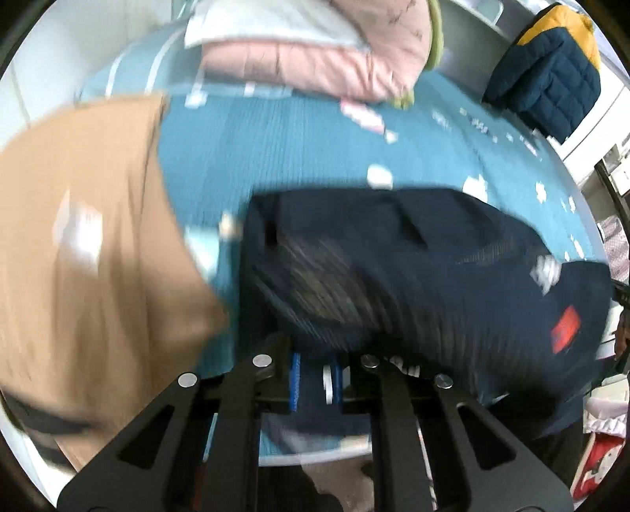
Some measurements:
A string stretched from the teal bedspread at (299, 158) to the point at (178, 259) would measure 22.8 centimeters.
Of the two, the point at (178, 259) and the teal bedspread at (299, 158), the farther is the teal bedspread at (299, 158).
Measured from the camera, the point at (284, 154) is 30.9 centimeters away.
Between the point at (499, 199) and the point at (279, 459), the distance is 59.8 centimeters.
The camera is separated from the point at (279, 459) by 16.2 centimeters.
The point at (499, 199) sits 41.1 centimeters from the camera.
